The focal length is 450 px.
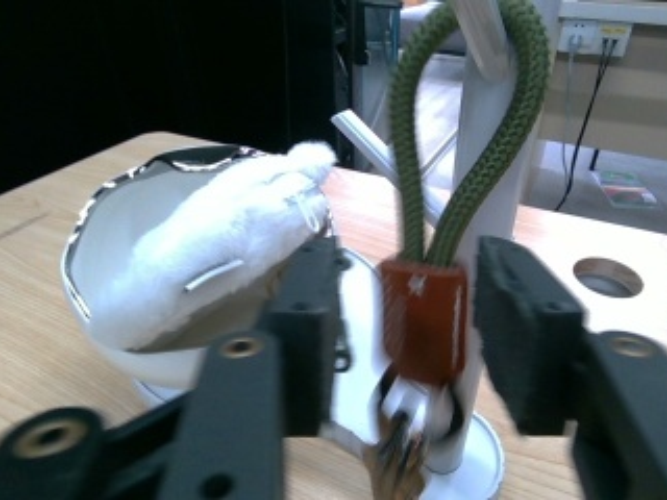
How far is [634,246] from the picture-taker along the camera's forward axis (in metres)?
0.356

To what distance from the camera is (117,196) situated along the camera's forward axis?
0.251m

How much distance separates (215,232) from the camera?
175 millimetres

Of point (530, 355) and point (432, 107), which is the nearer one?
point (530, 355)

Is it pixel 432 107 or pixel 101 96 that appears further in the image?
pixel 432 107

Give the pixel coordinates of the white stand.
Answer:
(488, 196)

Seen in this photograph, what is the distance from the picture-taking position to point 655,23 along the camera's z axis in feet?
3.469

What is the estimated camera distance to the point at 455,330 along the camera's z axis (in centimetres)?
11.0

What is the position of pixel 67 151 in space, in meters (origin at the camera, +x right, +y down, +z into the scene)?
(-0.651, -0.244, 1.170)

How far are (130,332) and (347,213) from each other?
263 millimetres

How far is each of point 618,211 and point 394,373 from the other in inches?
71.58

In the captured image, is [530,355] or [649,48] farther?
[649,48]

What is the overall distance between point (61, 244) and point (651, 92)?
1381 mm

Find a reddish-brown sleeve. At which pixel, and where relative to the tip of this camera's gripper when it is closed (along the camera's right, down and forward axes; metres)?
[422, 317], offset (0.003, 0.010, -0.003)

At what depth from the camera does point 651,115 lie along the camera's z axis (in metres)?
1.174

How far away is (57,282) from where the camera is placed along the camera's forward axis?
1.167 ft

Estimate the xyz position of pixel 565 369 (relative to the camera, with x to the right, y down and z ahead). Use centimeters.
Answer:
(3.8, 2.0, 7.2)

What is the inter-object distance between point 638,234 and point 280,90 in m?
1.108

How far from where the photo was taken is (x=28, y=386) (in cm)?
27.5
